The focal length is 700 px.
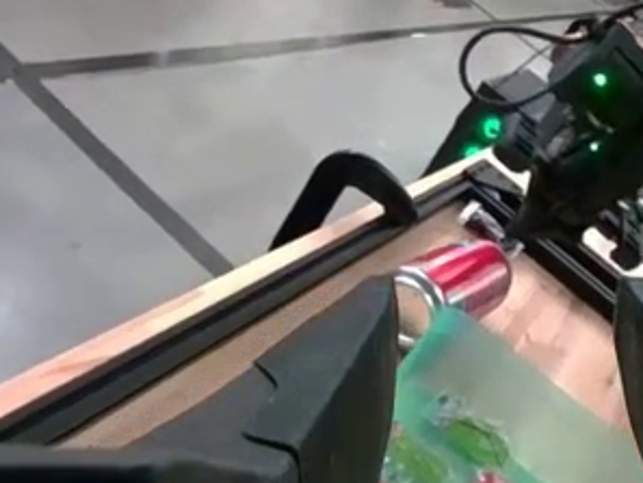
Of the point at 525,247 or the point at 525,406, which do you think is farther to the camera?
the point at 525,247

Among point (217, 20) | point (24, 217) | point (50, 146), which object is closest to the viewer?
point (24, 217)

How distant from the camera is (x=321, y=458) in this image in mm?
65

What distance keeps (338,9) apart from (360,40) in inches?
10.98

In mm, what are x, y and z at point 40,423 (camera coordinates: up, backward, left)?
(-86, -372, 132)

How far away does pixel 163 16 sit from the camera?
106.92 inches

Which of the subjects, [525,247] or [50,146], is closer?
[525,247]

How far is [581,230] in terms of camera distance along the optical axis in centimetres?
61.7

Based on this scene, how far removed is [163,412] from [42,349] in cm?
113.1

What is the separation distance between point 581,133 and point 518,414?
0.23m

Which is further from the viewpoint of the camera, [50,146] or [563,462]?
[50,146]

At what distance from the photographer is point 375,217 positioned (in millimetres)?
619

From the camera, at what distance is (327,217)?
66.8cm

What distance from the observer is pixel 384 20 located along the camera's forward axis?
3751 mm

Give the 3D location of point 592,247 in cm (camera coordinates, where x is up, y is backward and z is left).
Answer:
(-0.8, -76.4, -30.8)

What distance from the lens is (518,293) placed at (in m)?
0.66

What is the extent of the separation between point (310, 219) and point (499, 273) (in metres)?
0.18

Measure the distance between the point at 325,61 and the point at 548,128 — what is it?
8.363 feet

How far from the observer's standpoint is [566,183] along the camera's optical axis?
0.58 metres

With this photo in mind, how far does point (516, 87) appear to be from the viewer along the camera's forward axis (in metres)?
2.19

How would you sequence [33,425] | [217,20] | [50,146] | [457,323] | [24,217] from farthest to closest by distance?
[217,20] → [50,146] → [24,217] → [457,323] → [33,425]

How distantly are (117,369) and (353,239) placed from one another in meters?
0.24

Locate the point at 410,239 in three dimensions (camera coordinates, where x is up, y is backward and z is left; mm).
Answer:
(2, -648, -84)
